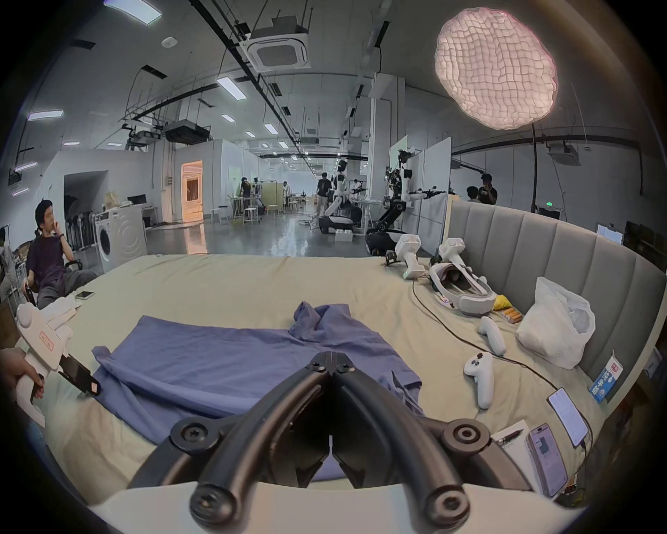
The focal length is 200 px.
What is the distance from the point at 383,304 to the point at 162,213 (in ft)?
25.745

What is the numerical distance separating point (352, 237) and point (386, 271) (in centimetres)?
271.3

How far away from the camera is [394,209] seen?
2.500m

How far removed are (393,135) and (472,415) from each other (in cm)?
649.8

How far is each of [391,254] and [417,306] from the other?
0.384m

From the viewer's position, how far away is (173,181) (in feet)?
17.296

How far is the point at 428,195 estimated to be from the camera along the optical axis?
2.284 metres

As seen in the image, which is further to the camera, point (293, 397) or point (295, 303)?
point (295, 303)

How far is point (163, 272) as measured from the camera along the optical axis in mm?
690

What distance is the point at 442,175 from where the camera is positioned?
2.268 metres

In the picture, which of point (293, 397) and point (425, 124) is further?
point (425, 124)

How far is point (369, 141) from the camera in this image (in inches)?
204.17

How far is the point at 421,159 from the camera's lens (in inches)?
117.11

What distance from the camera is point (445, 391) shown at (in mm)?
279

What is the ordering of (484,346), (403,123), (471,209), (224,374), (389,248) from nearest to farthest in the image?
(224,374)
(484,346)
(471,209)
(389,248)
(403,123)

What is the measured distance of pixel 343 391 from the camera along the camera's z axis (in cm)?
7.7

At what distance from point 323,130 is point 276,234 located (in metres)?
5.202

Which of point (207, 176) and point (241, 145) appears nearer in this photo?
point (207, 176)

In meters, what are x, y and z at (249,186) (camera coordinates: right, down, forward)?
(-2.899, -2.761, 6.030)

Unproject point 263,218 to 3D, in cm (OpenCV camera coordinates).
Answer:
(-223.6, -156.6, 591.5)

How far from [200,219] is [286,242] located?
4831 mm

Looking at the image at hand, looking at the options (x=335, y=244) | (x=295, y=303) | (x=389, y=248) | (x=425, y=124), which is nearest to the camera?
(x=295, y=303)

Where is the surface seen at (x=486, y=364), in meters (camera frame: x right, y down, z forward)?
(0.303, 0.192, 0.282)
